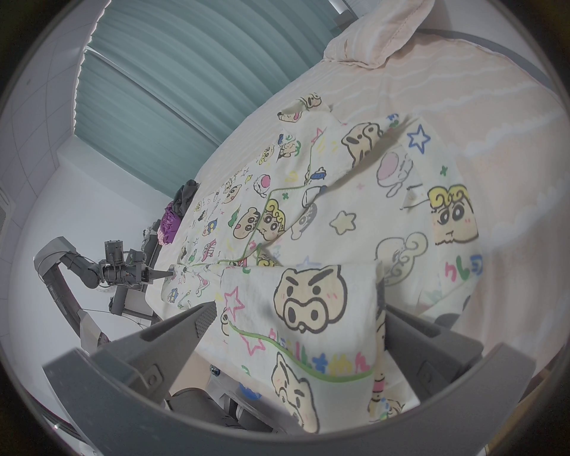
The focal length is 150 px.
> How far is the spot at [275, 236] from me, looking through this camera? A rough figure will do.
0.17 metres
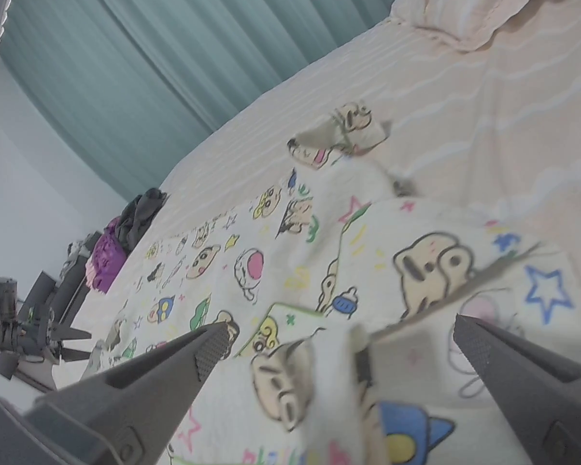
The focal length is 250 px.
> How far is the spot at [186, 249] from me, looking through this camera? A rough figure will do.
0.41 metres
